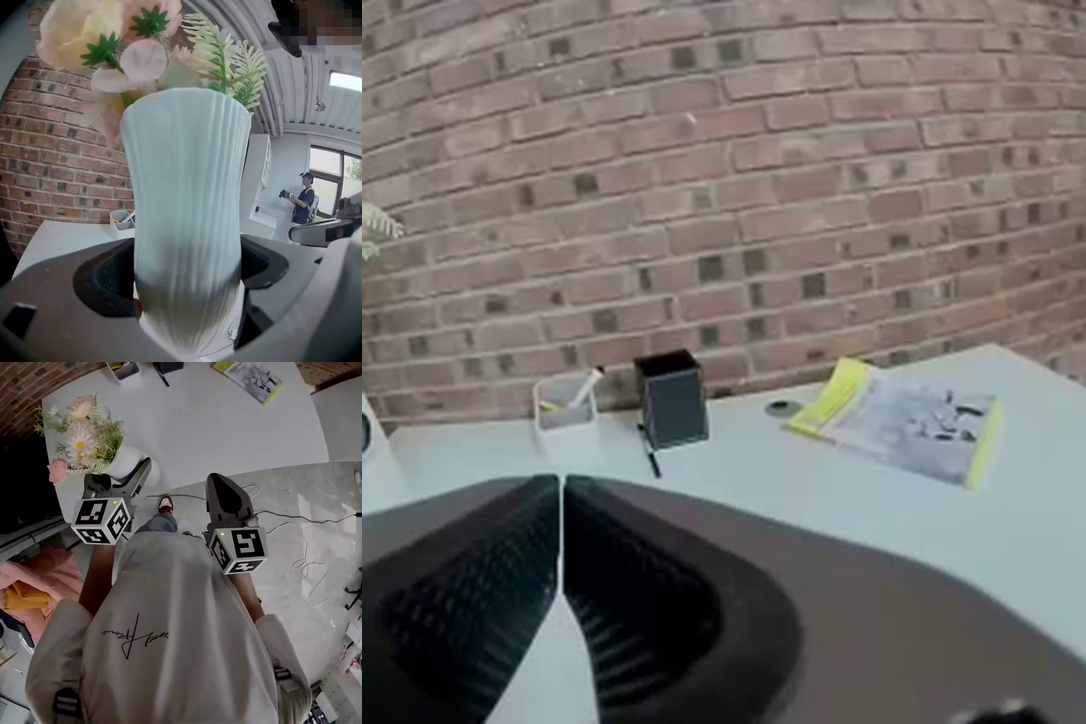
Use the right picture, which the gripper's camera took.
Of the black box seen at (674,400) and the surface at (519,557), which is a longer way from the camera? the black box seen at (674,400)
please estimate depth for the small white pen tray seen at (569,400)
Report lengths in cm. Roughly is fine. about 67 cm
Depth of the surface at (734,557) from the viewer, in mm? about 79 mm
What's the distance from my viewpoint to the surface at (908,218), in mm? about 749 mm
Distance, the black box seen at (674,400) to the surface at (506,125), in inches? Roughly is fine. about 20 in
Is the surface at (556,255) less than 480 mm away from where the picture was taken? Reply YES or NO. NO
